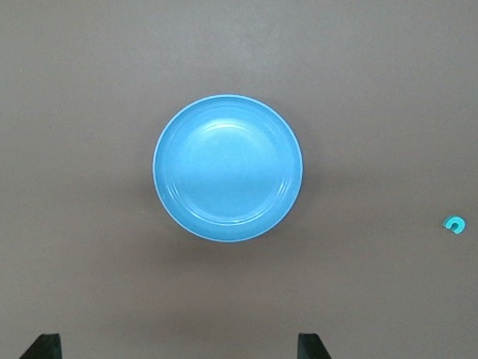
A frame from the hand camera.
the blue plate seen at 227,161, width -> About 7.7 in.
